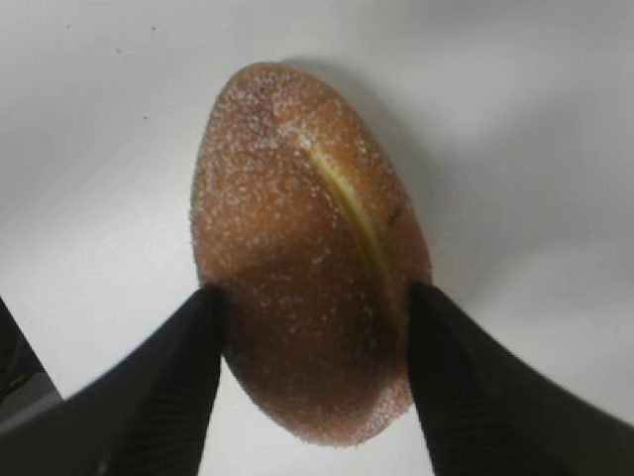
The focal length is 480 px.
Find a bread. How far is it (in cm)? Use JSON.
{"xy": [308, 249], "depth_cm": 11.1}
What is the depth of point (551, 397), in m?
0.074
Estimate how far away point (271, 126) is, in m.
0.112
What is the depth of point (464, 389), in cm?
8.3
